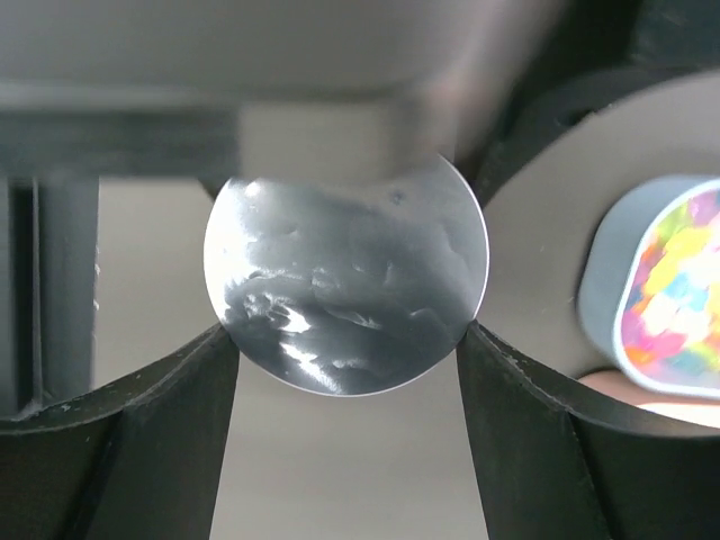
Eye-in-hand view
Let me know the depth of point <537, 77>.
3.8in.
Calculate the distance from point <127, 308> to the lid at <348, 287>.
6.3in.
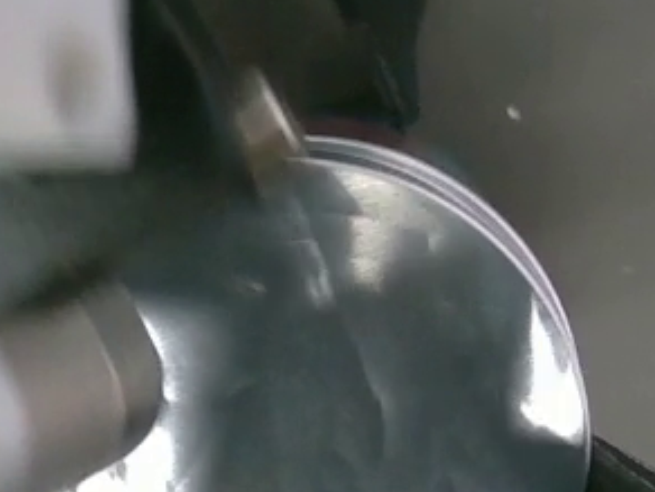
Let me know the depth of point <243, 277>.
4.8in.
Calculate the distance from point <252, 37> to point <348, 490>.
4.9in.
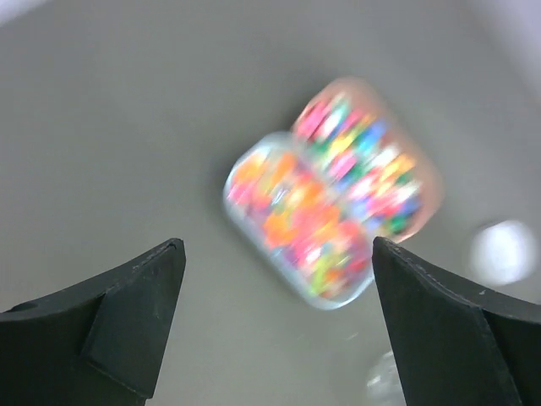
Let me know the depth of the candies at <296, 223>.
14.9in.
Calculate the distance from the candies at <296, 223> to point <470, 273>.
10.7in.
